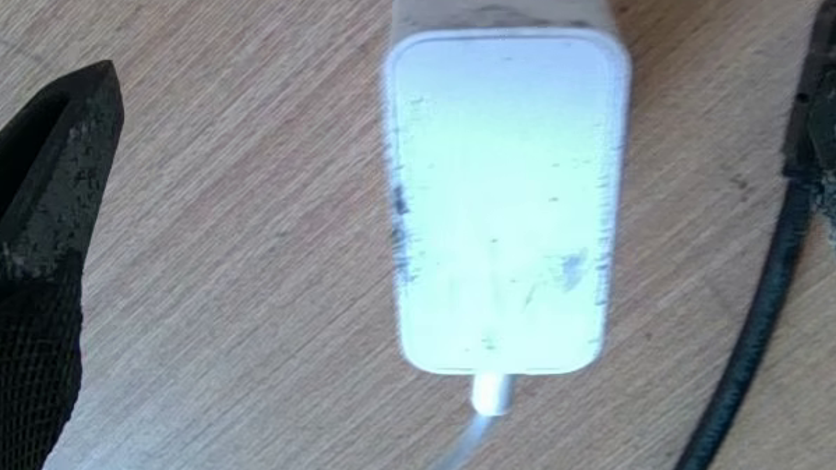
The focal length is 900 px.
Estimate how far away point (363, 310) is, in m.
0.173
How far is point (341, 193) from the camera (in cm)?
16.7
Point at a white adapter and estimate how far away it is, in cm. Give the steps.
Pixel: (507, 59)
Edge pixels: (385, 138), (624, 138)
Apparent span = 624 − 385 = 239 px
True span ≈ 2.4 cm
Distance from the camera = focal length × true span / apparent span = 900 × 2.4 / 239 = 9.0 cm
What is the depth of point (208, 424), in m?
0.183
